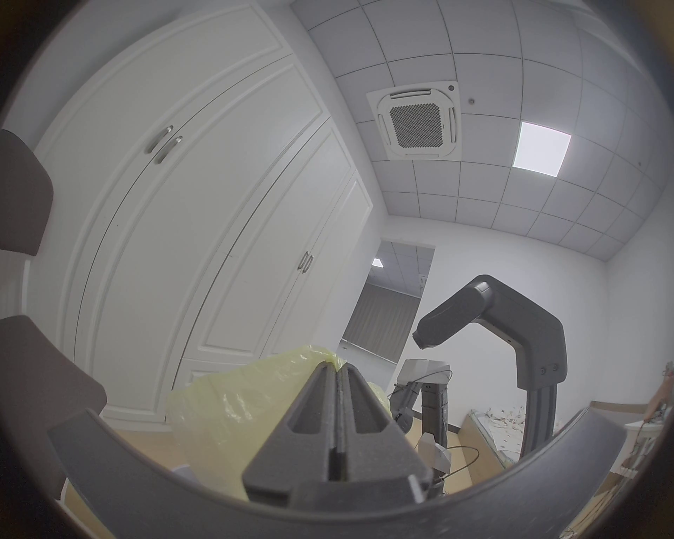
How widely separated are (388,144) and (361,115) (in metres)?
0.460

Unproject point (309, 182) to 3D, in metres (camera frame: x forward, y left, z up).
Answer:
(0.856, 0.138, 0.440)

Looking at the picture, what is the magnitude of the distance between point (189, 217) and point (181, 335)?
0.417 meters

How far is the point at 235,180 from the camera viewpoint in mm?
566

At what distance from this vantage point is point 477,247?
230.1cm

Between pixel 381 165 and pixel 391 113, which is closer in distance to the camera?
pixel 391 113

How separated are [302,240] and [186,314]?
615mm

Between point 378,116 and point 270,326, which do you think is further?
point 378,116

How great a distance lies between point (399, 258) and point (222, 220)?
15.008 ft

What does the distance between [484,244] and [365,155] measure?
2178 millimetres

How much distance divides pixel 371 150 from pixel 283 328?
2371 mm

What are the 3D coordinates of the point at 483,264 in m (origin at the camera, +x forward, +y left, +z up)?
(2.175, -2.116, 0.078)

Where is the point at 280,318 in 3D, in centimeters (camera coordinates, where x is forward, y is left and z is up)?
(91.4, 29.7, -25.5)

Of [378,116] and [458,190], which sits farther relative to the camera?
[458,190]

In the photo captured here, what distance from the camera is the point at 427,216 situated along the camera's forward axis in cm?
284.8

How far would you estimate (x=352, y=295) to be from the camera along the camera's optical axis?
113.40 inches

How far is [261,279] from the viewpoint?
771 millimetres

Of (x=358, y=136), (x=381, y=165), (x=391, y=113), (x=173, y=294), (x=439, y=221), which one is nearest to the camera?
(x=173, y=294)

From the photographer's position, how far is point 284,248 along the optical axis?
837 millimetres

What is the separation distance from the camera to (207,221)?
20.74 inches

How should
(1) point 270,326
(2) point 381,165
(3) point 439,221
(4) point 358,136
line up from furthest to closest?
(3) point 439,221, (2) point 381,165, (4) point 358,136, (1) point 270,326

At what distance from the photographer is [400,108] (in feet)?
4.423

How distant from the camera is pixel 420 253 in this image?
13.134 feet
